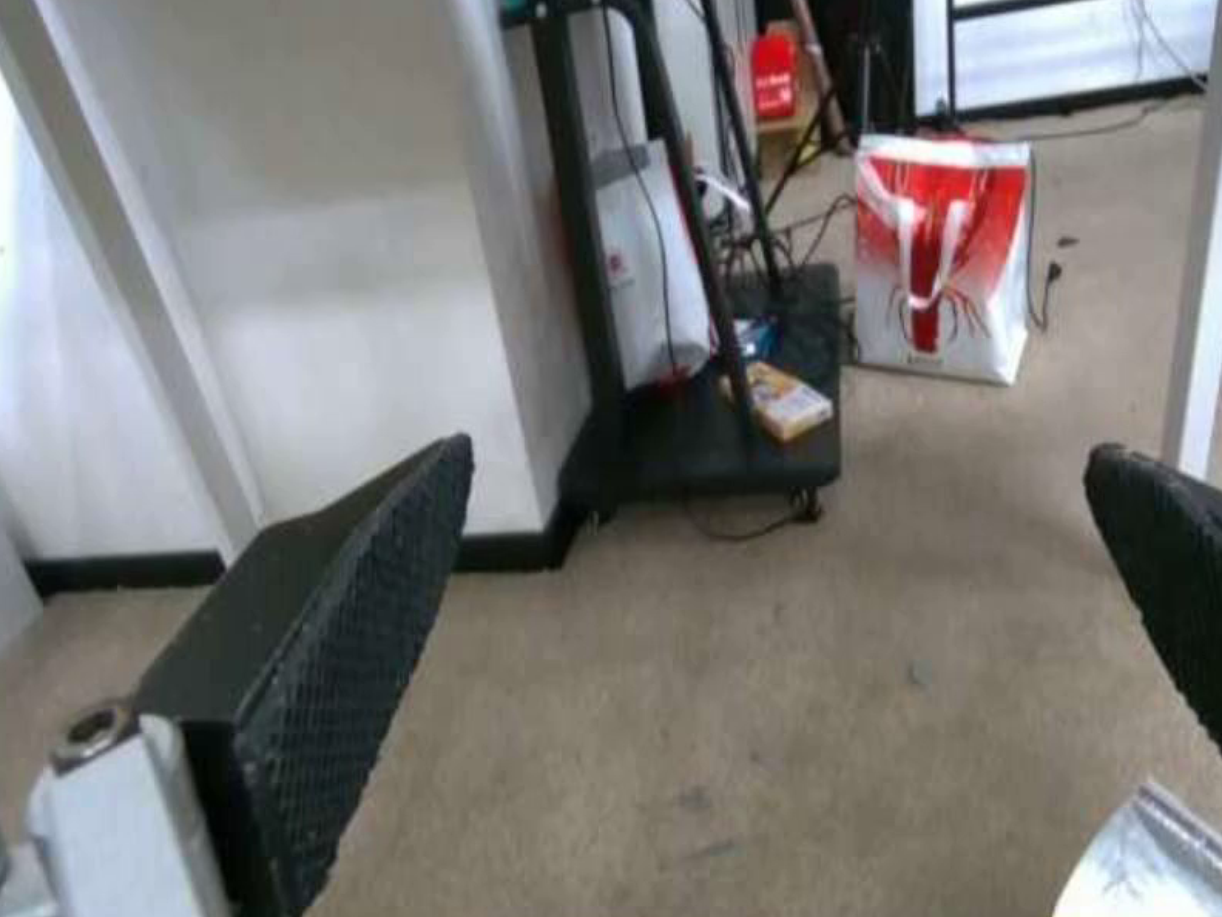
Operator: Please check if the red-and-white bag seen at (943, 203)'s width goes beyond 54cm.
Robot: nope
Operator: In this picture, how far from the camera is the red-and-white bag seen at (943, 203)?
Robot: The depth is 120.5cm.
